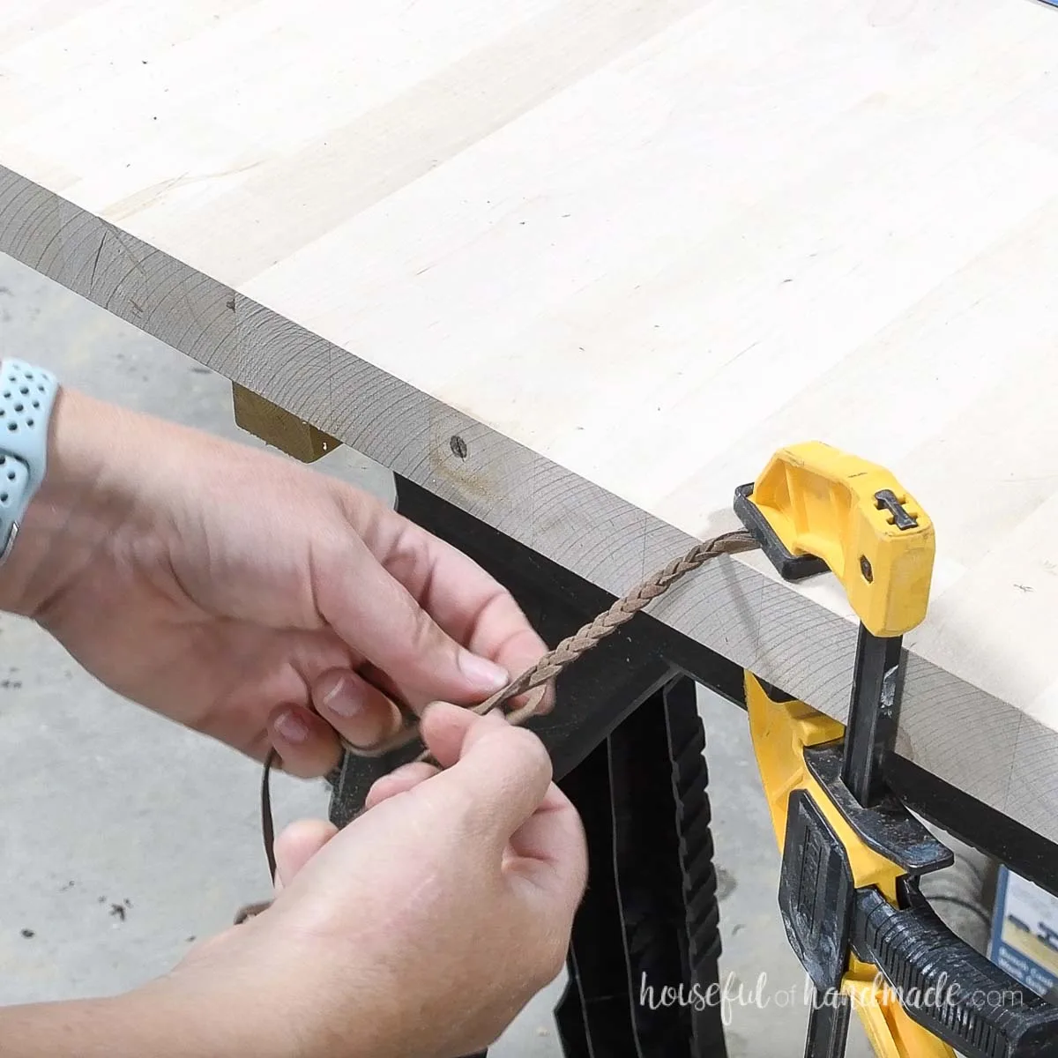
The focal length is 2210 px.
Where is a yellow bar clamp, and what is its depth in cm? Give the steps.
Position in the image: (851, 530)
Opposite edges: (777, 451), (925, 614)
Apparent span = sqrt((925 - 777)^2 + (614 - 451)^2) = 220 px
Physical span: about 6.7 cm
Distance = focal length * physical span / apparent span = 2210 * 6.7 / 220 = 67.3 cm
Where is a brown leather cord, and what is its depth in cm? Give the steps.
Position in the image: (536, 670)
Opposite edges: (236, 920), (748, 534)
Apparent span = sqrt((748 - 236)^2 + (920 - 534)^2) = 641 px
Physical span: about 22.0 cm
Distance = focal length * physical span / apparent span = 2210 * 22.0 / 641 = 75.9 cm
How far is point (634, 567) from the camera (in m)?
0.753
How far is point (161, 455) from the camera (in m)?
0.828
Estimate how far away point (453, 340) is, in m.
0.784
